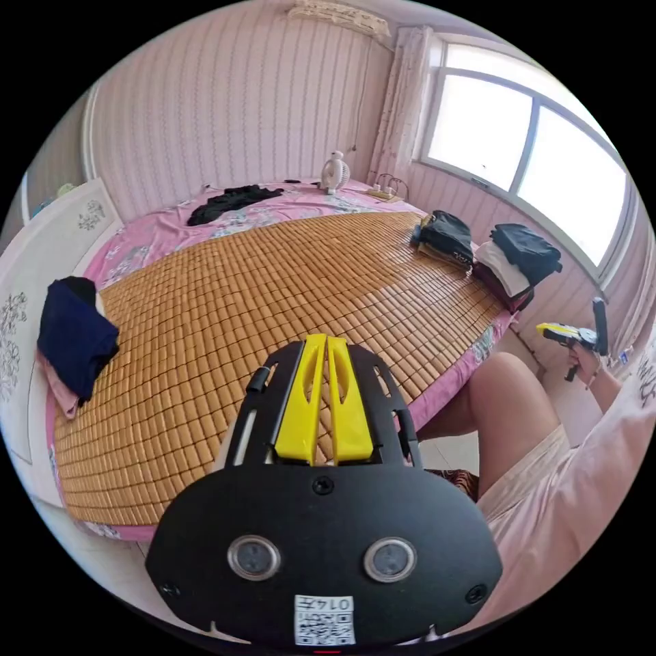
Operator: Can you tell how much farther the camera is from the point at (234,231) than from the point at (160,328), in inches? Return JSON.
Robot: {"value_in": 15.0}
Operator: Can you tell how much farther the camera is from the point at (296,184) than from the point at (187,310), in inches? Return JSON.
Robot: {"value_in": 37.3}
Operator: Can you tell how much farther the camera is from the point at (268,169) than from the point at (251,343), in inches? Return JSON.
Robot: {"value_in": 41.9}
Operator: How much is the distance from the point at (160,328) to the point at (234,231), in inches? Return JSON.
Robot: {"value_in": 24.6}
